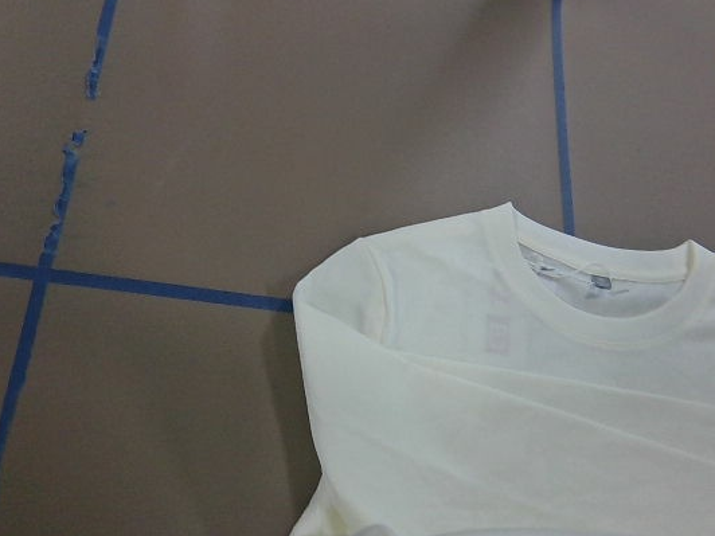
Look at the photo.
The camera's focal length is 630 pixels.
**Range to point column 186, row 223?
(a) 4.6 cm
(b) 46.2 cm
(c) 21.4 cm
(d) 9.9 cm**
b

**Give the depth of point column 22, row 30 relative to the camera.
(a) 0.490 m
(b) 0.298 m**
a

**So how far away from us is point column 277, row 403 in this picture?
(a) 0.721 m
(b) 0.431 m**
b

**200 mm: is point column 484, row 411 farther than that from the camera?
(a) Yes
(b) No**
a

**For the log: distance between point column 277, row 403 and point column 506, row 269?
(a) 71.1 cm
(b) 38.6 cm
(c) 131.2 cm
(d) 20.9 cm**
d

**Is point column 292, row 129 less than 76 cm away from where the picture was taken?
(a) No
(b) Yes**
b

